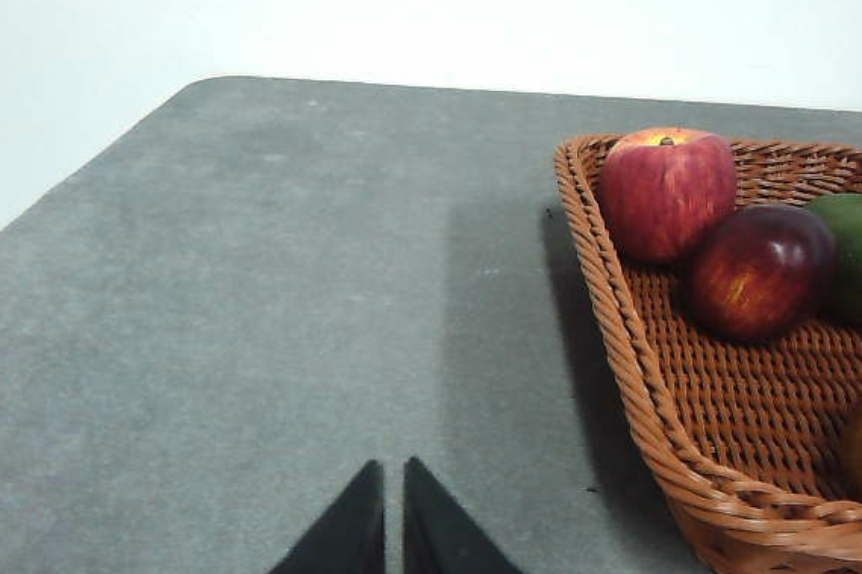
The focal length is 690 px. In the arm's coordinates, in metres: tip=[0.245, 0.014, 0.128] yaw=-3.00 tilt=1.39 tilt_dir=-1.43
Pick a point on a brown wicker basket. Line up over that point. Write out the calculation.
Brown wicker basket: at (735, 426)
Spot straight below the gripper: below the image
Error right in the image ~ 0.140 m
Error up in the image ~ 0.129 m
Image right, in the arm's axes = (cos(yaw), sin(yaw)) = (cos(-3.00), sin(-3.00)) = (-0.990, -0.141)
Image up, in the arm's axes = (-sin(yaw), cos(yaw)) = (0.141, -0.990)
Move = error right * image right + error up * image up = 0.140 * (-0.990, -0.141) + 0.129 * (0.141, -0.990) = (-0.120, -0.147) m
New position = tip + move = (0.245, 0.014) + (-0.120, -0.147) = (0.125, -0.133) m
Distance to move = sqrt((-0.120)**2 + (-0.147)**2) = 0.190 m
Lined up already (within 0.02 m)? 0.190 >= 0.02, so no
